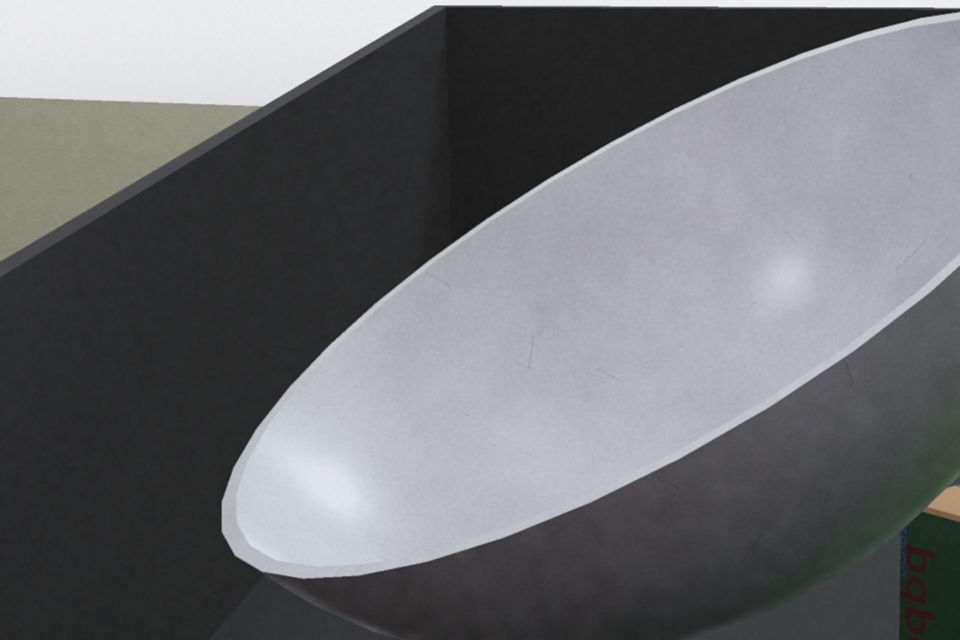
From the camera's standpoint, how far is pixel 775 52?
2.909 ft

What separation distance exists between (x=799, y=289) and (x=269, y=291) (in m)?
0.207

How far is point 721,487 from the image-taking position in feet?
1.329

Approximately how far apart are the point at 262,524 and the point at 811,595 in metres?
0.236

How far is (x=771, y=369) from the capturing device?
53.6cm

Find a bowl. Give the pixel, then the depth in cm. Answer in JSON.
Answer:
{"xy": [642, 366], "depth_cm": 54.7}

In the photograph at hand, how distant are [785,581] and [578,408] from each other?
0.117 meters

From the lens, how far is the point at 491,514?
52.5 cm

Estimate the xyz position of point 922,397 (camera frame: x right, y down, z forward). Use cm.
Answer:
(6.7, 1.2, 41.4)

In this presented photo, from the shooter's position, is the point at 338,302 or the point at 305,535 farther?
the point at 338,302

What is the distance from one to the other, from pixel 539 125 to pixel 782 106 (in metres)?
0.366

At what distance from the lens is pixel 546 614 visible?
1.398ft

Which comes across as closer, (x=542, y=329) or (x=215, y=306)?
(x=542, y=329)

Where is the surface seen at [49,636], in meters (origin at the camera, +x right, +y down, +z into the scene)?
(-0.087, 0.064, 0.559)

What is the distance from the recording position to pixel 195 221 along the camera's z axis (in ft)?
2.122

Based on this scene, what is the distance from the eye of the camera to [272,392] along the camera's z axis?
715 millimetres

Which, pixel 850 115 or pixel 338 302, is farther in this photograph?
pixel 338 302

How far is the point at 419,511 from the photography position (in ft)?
1.709
